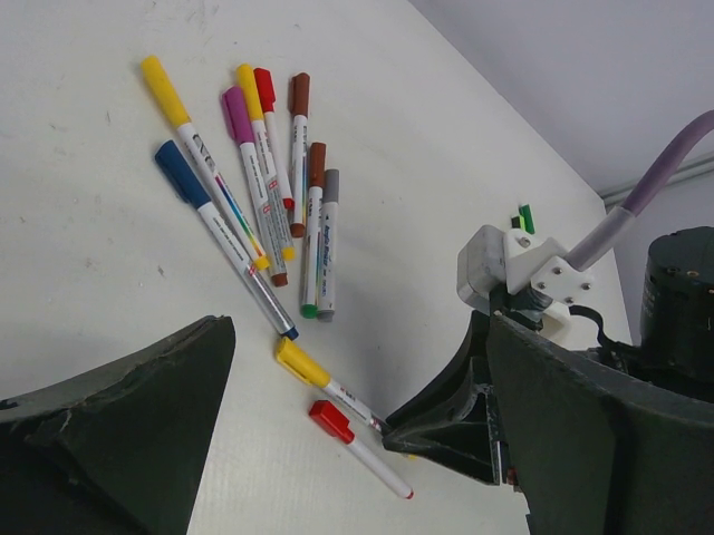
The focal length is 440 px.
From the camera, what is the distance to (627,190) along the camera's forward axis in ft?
2.93

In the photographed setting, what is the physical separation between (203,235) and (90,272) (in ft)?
0.22

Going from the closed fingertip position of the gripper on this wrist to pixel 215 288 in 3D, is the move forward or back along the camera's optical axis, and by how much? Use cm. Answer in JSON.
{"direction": "forward", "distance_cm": 11.1}

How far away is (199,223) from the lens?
0.863ft

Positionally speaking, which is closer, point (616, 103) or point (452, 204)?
point (452, 204)

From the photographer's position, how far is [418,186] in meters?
0.44

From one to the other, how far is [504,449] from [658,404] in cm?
18.8

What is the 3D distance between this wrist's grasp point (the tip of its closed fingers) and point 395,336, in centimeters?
21.2

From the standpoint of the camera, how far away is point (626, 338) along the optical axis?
0.76 m

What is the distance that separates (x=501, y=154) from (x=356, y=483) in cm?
47.3

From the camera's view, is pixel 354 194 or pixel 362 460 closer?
pixel 362 460

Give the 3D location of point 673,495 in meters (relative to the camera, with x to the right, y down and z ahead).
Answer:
(0.045, 0.032, 0.061)

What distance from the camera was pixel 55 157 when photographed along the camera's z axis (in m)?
0.22

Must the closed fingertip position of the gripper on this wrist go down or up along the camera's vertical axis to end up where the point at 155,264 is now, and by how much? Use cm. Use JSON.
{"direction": "up", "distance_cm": 2.2}

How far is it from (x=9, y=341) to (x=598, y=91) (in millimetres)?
785

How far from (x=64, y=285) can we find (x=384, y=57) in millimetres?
382

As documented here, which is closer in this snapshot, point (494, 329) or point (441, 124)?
point (494, 329)

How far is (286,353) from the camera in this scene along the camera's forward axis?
0.27 meters

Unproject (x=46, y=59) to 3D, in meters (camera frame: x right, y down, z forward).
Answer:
(-0.164, -0.112, 0.228)

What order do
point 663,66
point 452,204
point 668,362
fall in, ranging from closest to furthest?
1. point 668,362
2. point 452,204
3. point 663,66

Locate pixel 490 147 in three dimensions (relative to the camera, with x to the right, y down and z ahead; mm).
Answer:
(176, -165, 580)

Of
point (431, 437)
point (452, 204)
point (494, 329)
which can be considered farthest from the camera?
point (452, 204)

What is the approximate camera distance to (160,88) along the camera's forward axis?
0.848 ft

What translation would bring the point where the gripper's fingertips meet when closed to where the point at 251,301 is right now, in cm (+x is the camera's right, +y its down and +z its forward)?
(-6.6, 0.0, 12.4)

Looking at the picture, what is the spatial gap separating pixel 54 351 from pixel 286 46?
28.7 cm

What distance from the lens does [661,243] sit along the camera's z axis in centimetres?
20.4

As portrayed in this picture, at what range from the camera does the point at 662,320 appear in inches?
7.98
